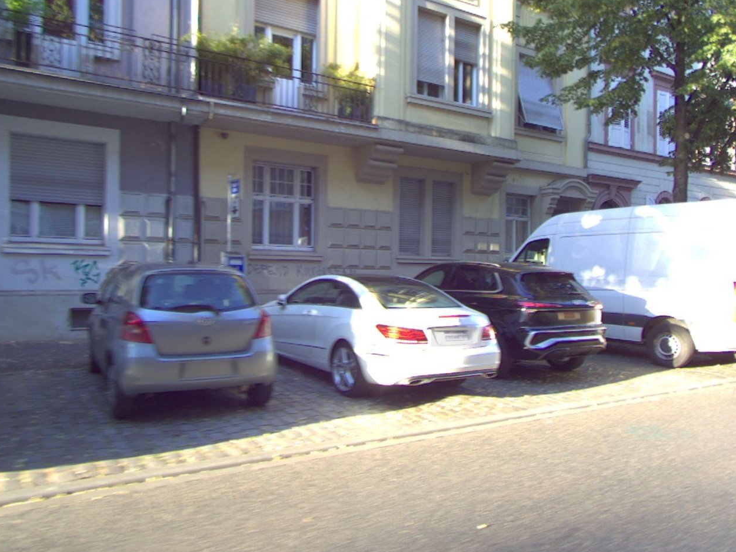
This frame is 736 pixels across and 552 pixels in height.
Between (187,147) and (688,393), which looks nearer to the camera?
(688,393)

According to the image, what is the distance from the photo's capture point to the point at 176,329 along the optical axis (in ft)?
17.9

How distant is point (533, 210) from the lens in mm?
17403

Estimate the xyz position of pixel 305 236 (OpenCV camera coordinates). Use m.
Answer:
(-1.50, -0.89, 13.70)

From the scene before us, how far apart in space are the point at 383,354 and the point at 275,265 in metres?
6.90

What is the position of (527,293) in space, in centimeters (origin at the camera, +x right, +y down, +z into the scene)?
(215, 23, 804)

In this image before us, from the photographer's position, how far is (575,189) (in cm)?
1791

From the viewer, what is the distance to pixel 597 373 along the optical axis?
870cm

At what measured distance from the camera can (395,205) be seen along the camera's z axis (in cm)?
1451

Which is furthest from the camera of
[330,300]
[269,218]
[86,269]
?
[269,218]

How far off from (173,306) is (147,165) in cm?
656

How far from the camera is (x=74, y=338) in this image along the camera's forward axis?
10183 mm

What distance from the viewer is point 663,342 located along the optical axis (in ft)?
32.3

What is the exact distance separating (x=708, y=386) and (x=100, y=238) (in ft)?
33.7

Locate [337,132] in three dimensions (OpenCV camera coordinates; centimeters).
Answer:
(-68, -300, 1253)

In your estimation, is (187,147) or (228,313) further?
(187,147)

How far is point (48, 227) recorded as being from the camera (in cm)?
1044

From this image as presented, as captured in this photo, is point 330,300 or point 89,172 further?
point 89,172

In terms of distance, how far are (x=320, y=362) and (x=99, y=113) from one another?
686 centimetres

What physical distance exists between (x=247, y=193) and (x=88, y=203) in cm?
320

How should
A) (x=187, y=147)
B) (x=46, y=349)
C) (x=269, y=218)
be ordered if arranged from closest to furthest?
1. (x=46, y=349)
2. (x=187, y=147)
3. (x=269, y=218)

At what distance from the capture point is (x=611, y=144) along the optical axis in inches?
756

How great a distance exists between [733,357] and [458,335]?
21.7ft
